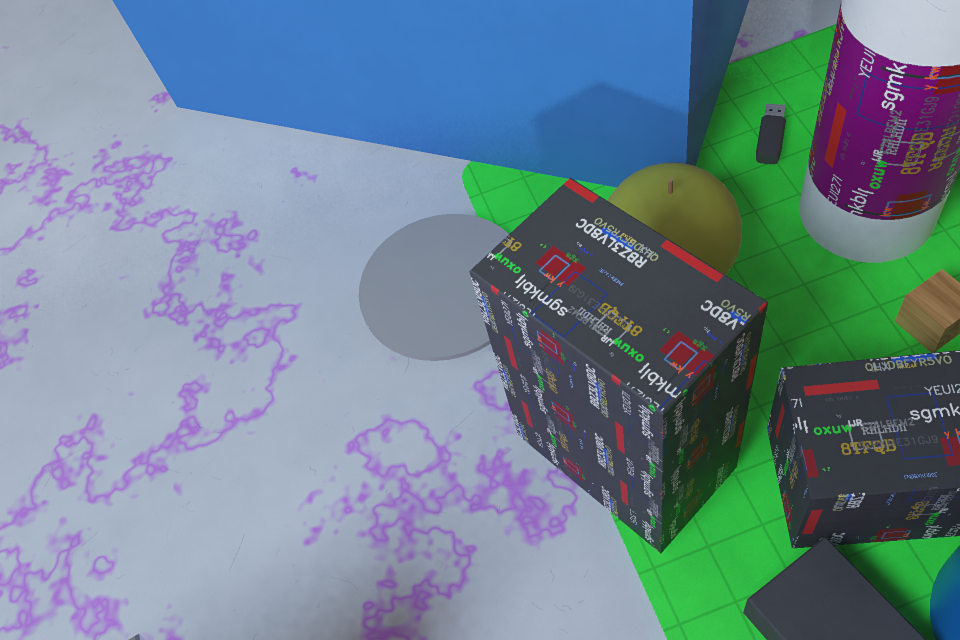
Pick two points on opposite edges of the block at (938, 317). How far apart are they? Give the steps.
Real span ≈ 3.2 cm
Edges: (916, 287), (953, 337)
Span in pixels = sqrt((953 - 916)^2 + (337 - 287)^2) = 62 px
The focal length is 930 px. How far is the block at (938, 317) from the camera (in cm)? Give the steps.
Depth = focal length * real span / span in pixels = 930 * 3.2 / 62 = 48.0 cm
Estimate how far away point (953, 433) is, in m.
0.405
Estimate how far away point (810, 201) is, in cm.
53.2
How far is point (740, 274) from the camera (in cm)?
54.3
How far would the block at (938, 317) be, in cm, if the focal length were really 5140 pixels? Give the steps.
Depth = focal length * real span / span in pixels = 5140 * 3.2 / 62 = 265.3 cm
